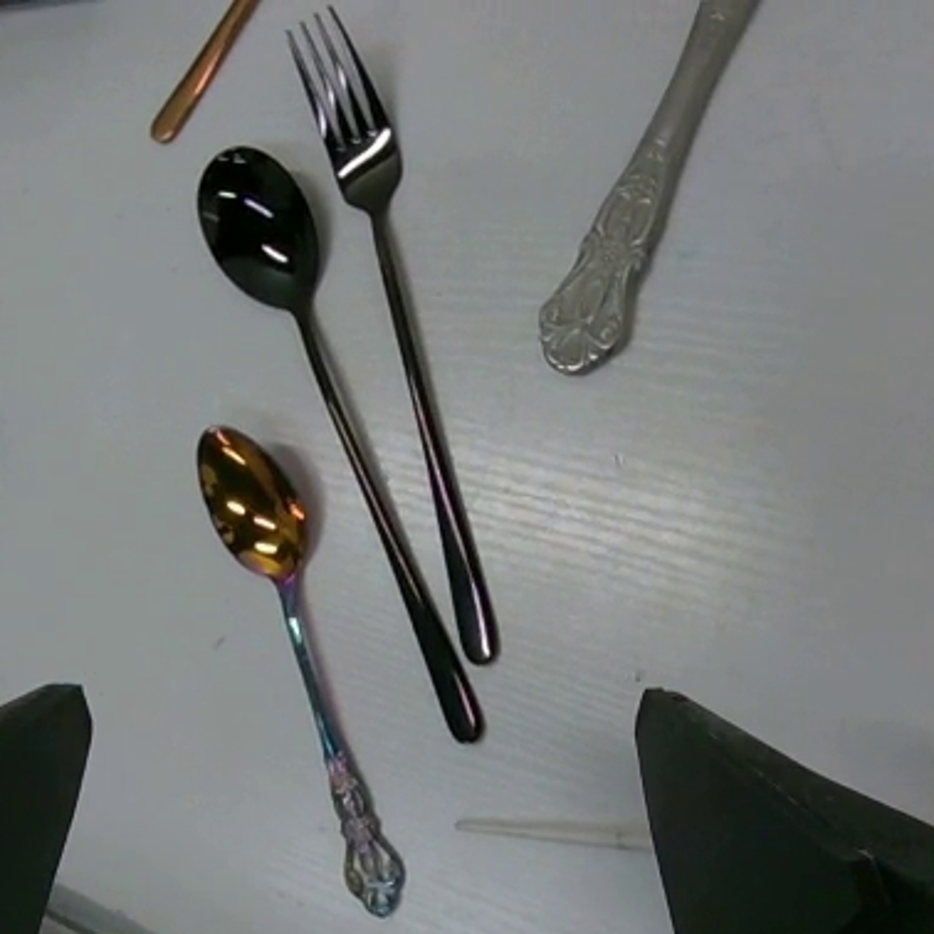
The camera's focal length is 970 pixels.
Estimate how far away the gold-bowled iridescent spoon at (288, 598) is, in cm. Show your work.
Real size ≈ 15.8 cm
Edge pixels: (225, 428), (399, 896)
Apparent size = √((399 − 225)² + (896 − 428)²) = 499 px
Depth = focal length × real size / apparent size = 970 × 15.8 / 499 = 30.7 cm
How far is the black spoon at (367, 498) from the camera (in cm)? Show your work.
Real size ≈ 20.3 cm
Edge pixels: (229, 152), (465, 741)
Apparent size = √((465 − 229)² + (741 − 152)²) = 635 px
Depth = focal length × real size / apparent size = 970 × 20.3 / 635 = 31.0 cm
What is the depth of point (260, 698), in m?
0.328
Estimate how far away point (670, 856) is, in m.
0.131
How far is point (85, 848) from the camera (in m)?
0.363
